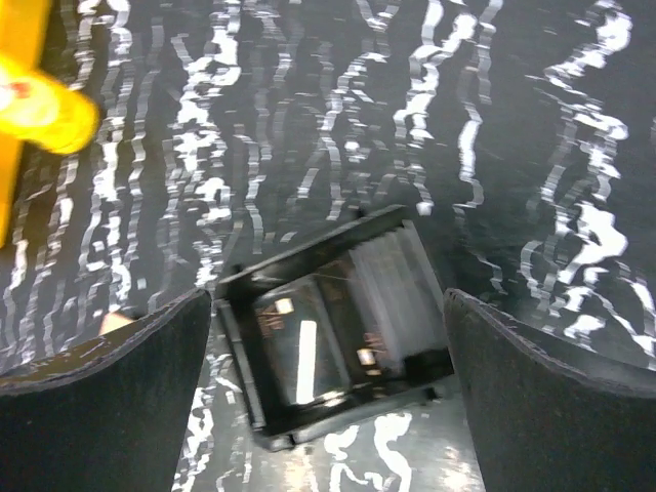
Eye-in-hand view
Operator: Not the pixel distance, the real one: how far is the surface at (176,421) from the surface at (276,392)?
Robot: 8.0 inches
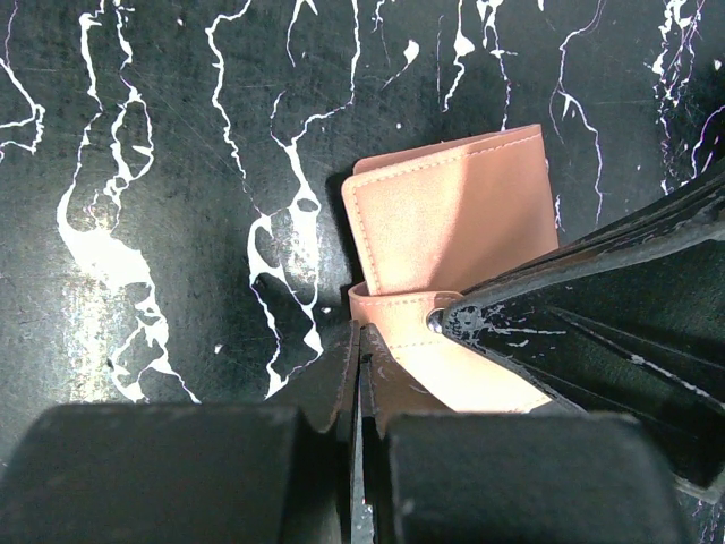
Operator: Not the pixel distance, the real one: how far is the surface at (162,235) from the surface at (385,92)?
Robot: 3.5 inches
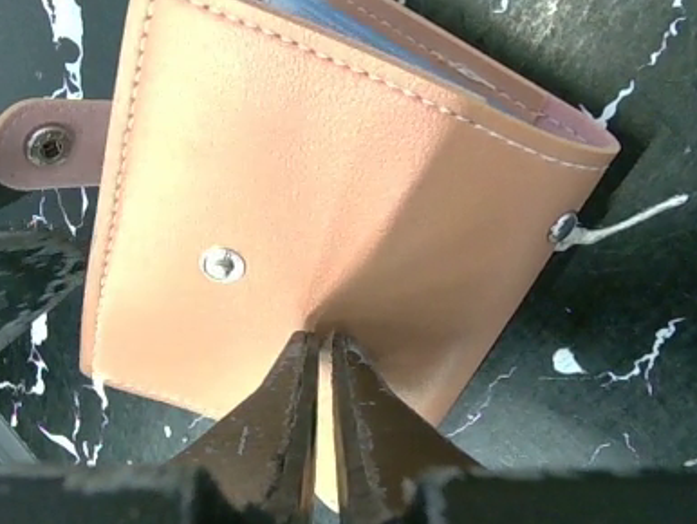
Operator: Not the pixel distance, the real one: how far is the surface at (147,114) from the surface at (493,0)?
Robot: 2.5 inches
